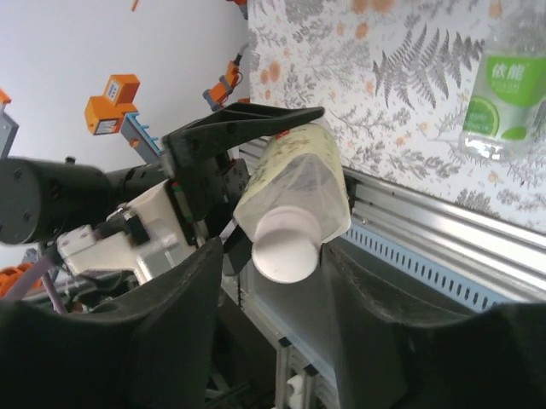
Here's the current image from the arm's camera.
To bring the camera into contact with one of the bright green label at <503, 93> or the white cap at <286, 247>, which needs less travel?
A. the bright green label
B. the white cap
B. the white cap
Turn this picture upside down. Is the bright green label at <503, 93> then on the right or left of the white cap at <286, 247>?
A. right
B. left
B. left
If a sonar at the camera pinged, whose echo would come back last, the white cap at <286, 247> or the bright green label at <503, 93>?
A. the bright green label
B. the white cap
A. the bright green label
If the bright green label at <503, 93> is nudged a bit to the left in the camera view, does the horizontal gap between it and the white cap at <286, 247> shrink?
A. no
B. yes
B. yes
